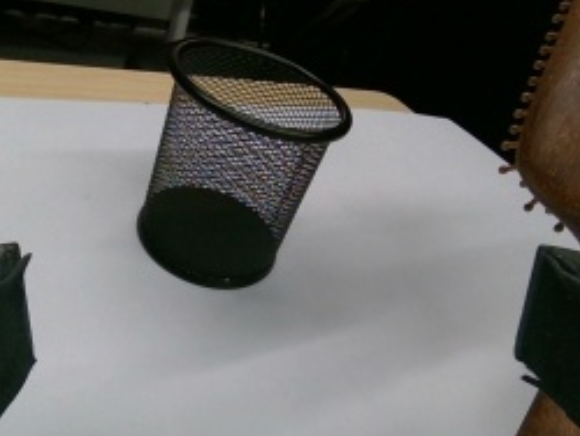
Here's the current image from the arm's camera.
Q: depth of the cup
In inches, please.
A: 9.1
Q: Can you tell whether the cup is broader than 1 inch?
A: yes
Q: Give me a length estimate for the cup. In inches, please.
A: 5.0
